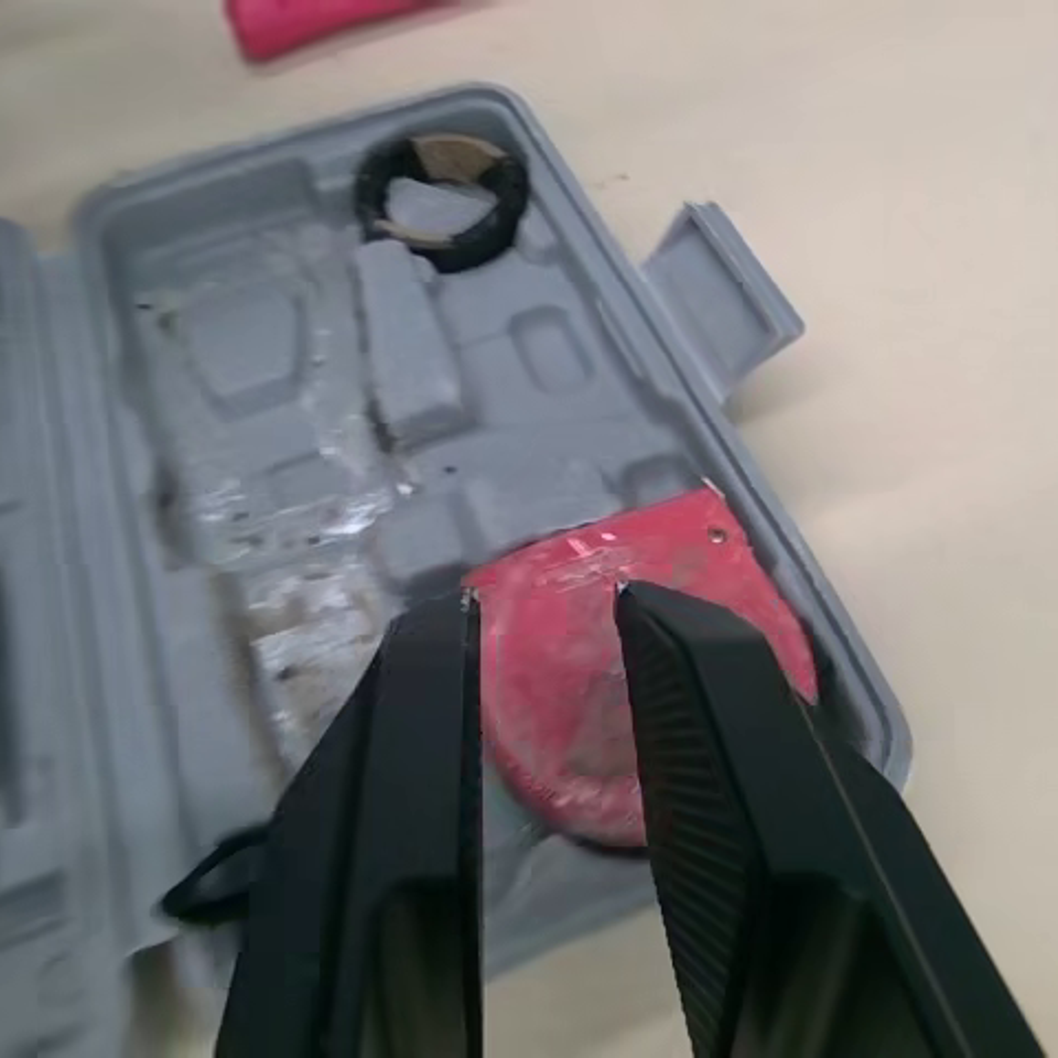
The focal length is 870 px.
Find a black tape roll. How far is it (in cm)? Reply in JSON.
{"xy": [428, 159], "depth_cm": 23.3}
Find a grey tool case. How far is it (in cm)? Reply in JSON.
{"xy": [120, 505], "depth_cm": 18.3}
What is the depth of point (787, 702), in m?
0.07
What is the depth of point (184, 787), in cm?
15.2
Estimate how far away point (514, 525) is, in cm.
18.0
